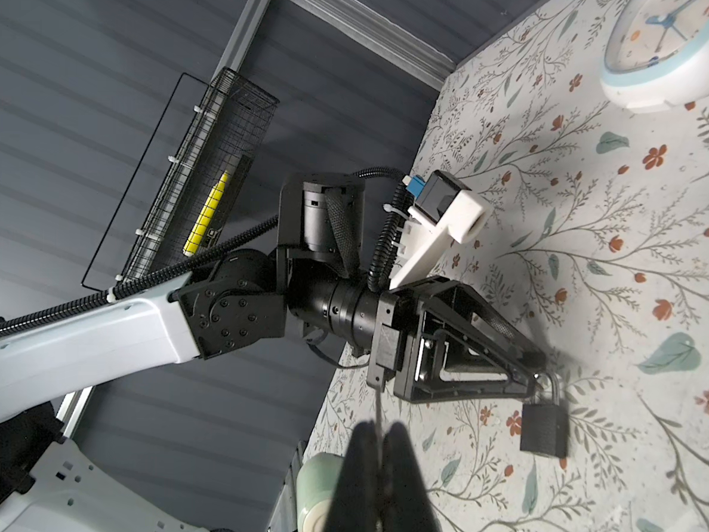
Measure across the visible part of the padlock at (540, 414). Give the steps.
Physical size ≈ 3.0 cm
Edges: (522, 413), (567, 416)
Apparent size = √((567 − 522)² + (416 − 413)²) = 45 px
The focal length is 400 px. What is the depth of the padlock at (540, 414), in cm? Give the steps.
Distance from the camera = focal length × physical size ÷ apparent size = 400 × 3.0 ÷ 45 = 26.7 cm
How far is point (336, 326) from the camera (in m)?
0.319
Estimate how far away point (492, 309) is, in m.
0.307
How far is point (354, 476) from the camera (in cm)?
7.6
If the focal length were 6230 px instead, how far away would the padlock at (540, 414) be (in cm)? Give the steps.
Distance from the camera = focal length × physical size ÷ apparent size = 6230 × 3.0 ÷ 45 = 415.3 cm
